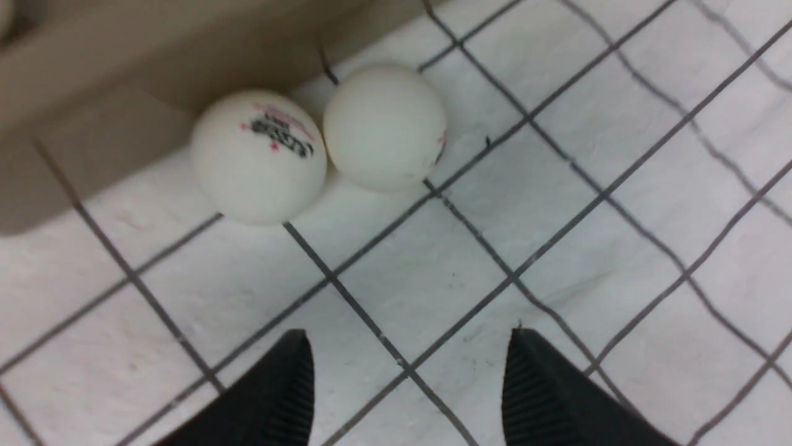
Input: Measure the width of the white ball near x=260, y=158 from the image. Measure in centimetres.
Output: About 3.6cm, judging by the image.
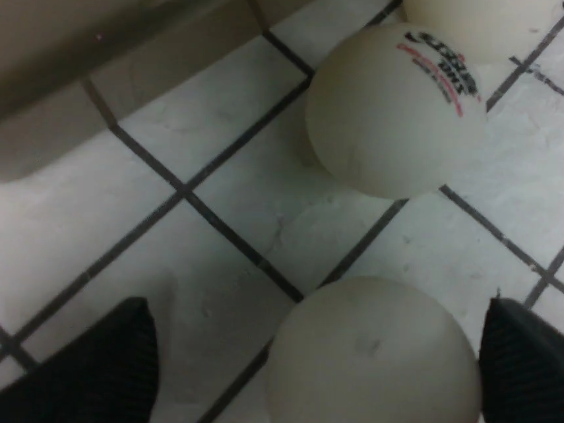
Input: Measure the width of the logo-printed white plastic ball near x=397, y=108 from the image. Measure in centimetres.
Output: About 3.7cm, judging by the image.
